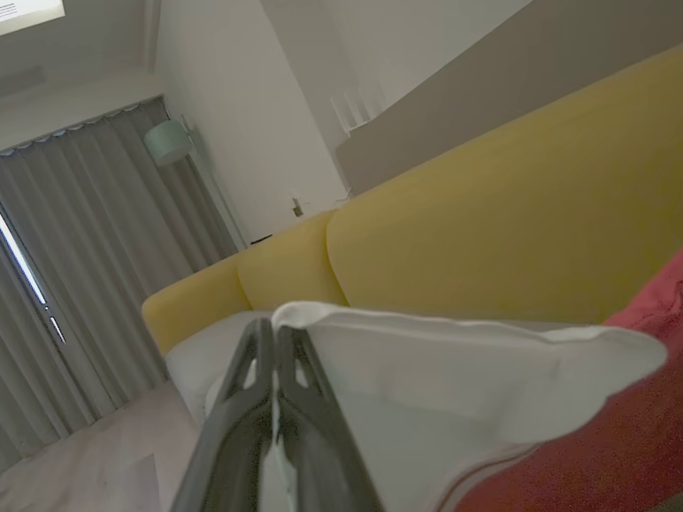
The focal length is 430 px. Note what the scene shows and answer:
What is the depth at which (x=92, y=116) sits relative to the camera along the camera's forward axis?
298.7 centimetres

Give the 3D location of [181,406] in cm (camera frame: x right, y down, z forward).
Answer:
(-90.9, 86.2, 230.4)

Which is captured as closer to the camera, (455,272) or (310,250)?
(455,272)

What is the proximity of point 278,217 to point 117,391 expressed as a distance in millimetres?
1834

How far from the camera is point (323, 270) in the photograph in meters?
1.53

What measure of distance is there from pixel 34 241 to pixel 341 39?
8.169 ft

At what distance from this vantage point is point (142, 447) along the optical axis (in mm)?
1906

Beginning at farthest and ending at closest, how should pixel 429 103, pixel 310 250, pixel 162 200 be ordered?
pixel 162 200 > pixel 310 250 > pixel 429 103

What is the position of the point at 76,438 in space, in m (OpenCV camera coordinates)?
(-1.768, 1.221, 2.551)

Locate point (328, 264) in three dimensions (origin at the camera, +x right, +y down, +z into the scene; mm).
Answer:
(-46, 31, 1501)

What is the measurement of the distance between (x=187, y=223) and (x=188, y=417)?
5.531ft

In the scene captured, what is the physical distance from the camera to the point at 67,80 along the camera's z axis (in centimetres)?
287.1

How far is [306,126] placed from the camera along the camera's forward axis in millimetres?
1812

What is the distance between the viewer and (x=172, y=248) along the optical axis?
3.22 meters

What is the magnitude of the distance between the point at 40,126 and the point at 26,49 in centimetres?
58.8

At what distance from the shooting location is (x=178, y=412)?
2.21 metres

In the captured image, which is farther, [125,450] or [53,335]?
[53,335]

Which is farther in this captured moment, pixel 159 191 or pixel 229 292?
pixel 159 191

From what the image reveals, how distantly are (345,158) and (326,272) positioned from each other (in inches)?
19.11

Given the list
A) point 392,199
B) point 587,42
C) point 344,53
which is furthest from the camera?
point 344,53

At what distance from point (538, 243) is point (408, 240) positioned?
1.136 ft

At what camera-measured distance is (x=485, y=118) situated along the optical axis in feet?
3.80

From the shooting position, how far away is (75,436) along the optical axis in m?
2.61
